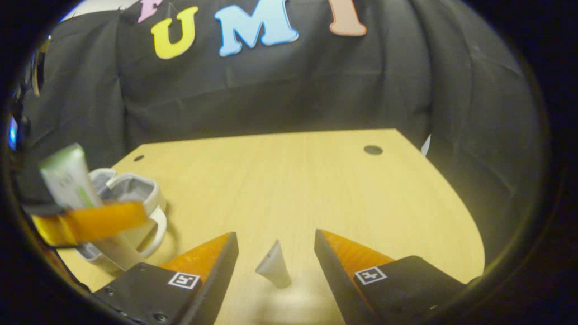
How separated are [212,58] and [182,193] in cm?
59.4

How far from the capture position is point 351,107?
0.60 meters

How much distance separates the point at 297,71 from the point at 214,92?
1.128 feet

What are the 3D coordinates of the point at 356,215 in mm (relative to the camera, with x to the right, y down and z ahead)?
(112, 98, 265)

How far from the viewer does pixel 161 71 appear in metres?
0.58

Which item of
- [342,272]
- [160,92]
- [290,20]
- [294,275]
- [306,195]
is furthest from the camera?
[160,92]

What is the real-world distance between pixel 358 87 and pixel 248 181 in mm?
523

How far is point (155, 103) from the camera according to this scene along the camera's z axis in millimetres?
671

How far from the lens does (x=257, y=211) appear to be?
0.29 metres

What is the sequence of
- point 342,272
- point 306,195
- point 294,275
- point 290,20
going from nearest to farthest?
1. point 342,272
2. point 294,275
3. point 306,195
4. point 290,20

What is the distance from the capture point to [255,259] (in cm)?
21.1

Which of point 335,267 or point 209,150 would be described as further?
point 209,150

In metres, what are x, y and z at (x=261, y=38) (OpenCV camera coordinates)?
(-0.087, -0.509, 0.492)

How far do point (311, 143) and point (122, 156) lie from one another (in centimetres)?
105.3

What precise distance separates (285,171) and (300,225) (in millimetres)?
161

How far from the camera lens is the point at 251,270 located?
0.636ft

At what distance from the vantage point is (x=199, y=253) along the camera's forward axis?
9.6 centimetres

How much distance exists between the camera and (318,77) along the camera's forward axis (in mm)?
558

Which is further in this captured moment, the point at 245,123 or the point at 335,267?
the point at 245,123

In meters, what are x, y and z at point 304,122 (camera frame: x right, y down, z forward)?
(0.060, -0.172, 0.662)

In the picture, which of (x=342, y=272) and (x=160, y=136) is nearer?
(x=342, y=272)

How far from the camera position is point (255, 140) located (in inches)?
22.07

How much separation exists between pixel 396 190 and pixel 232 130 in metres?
0.65
